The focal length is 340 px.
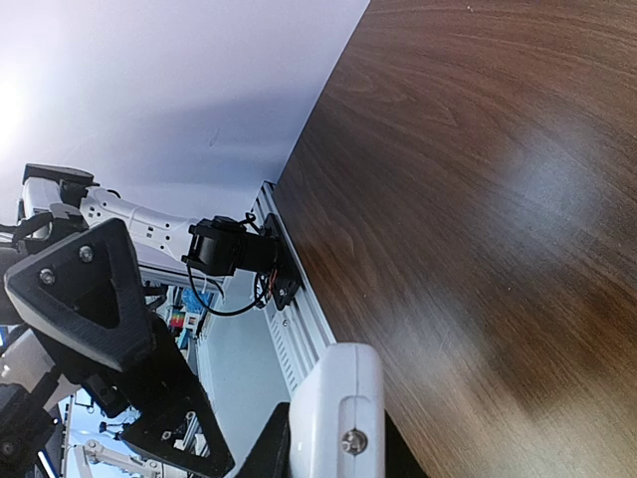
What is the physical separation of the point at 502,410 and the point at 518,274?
0.331 ft

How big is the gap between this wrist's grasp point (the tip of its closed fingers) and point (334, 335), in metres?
0.306

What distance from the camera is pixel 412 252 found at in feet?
1.040

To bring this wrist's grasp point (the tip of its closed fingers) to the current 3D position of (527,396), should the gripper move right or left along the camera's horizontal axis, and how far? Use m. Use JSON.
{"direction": "right", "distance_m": 0.139}

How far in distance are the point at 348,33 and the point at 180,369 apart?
60.6 cm

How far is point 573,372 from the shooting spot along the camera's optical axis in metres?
0.163

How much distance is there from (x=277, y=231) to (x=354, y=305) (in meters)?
0.255

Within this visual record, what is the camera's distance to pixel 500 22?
0.262 metres

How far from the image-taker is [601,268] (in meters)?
0.163

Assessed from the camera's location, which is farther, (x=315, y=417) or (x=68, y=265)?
(x=68, y=265)

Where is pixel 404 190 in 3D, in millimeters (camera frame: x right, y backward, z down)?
(85, -346, -48)

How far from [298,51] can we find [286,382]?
0.564 metres

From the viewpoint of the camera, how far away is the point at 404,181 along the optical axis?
34.8cm

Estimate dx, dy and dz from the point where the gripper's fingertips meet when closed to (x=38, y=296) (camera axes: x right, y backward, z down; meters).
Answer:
(-0.114, -0.006, -0.031)

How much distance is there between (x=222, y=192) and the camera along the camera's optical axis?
2.318 ft

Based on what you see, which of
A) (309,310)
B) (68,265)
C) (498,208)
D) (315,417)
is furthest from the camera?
(309,310)

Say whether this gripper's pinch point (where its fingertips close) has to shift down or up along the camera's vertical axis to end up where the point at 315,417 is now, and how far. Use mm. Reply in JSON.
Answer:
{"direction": "up", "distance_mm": 18}

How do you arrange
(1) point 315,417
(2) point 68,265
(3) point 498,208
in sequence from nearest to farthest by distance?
(1) point 315,417
(2) point 68,265
(3) point 498,208

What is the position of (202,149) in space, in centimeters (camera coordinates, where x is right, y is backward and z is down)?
(-24.1, -63.1, -17.3)

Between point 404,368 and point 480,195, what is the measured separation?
16.8 centimetres

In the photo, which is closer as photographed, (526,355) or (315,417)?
(315,417)

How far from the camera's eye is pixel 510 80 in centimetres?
24.8

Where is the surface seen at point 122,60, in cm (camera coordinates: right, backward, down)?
(-35.7, -47.2, -31.5)

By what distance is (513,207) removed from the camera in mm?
232

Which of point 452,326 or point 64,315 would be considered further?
point 452,326

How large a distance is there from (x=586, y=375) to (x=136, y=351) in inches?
9.38

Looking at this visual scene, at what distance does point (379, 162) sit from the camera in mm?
392
